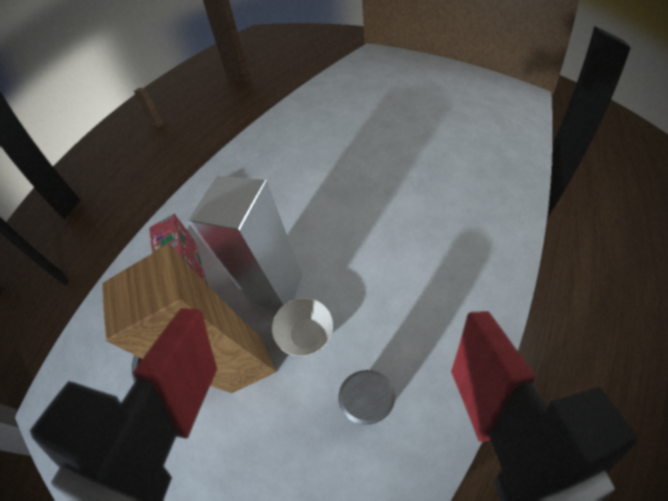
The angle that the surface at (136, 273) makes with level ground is 0 deg.
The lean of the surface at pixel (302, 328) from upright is 90 deg.
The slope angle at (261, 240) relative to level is 90 deg.
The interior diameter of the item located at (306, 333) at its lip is 8.1 cm.
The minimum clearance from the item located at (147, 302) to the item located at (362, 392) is 10.6 cm.
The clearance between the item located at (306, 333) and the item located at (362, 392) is 6.4 cm.
